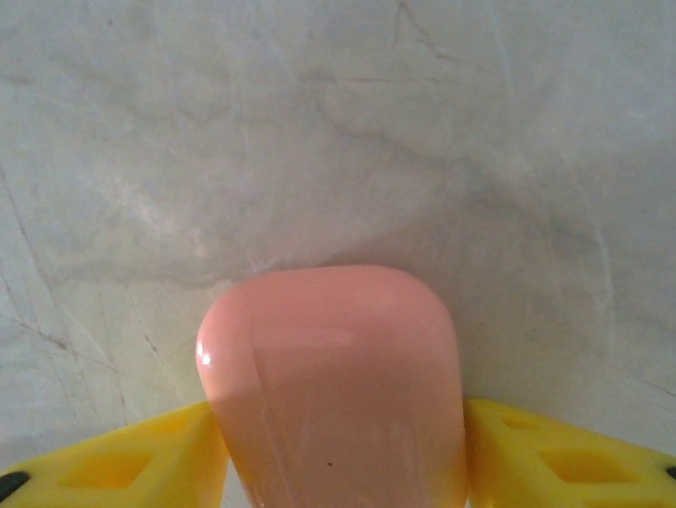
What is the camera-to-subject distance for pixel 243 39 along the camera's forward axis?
68mm

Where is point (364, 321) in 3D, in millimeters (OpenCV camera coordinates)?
(4, 11, 70)

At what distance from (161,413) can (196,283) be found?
1.57 inches

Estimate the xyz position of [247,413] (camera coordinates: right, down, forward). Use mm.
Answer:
(-16, 28, 77)

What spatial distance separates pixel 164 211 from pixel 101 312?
0.03 metres

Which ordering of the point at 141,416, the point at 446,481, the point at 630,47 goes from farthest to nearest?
1. the point at 141,416
2. the point at 446,481
3. the point at 630,47

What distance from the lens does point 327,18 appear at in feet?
0.21

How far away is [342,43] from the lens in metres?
0.07

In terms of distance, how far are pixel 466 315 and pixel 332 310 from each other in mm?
27

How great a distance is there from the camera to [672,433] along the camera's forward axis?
0.09 m

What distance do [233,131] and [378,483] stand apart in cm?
6.8

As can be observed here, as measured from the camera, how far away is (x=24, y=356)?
0.344 feet

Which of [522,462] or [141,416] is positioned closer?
[522,462]

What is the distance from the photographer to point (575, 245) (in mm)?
73

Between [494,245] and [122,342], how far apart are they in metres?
0.08

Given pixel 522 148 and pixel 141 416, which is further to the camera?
pixel 141 416

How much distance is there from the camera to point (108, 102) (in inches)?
2.96

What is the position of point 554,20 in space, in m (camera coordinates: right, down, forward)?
(0.030, -0.032, 0.061)

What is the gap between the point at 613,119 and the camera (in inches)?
2.54

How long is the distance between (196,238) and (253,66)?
0.03 m

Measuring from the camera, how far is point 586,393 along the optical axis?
85 mm

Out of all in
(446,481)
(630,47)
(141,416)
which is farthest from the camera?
(141,416)

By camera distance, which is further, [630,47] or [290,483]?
[290,483]
